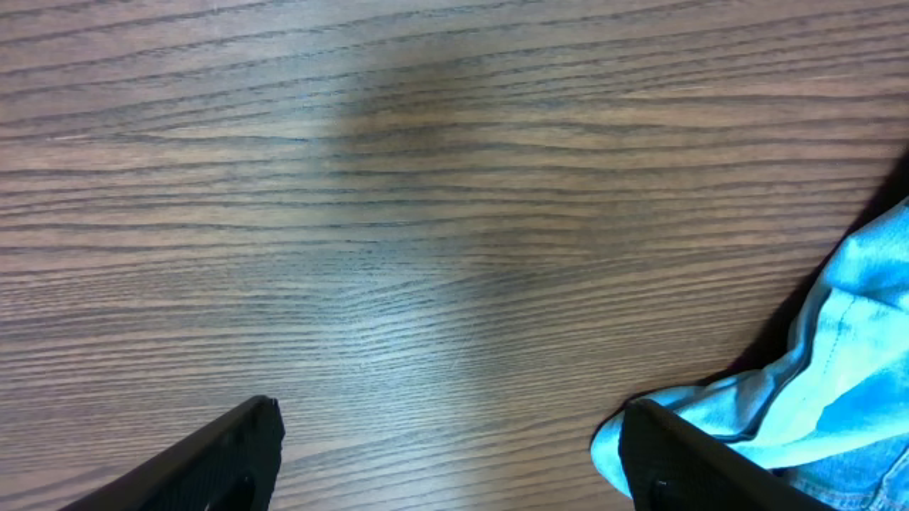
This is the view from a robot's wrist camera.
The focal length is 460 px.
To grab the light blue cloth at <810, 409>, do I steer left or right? Right
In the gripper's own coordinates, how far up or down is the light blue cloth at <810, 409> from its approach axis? Down 3.3 in
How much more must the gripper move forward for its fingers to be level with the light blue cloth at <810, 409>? About 3.7 in
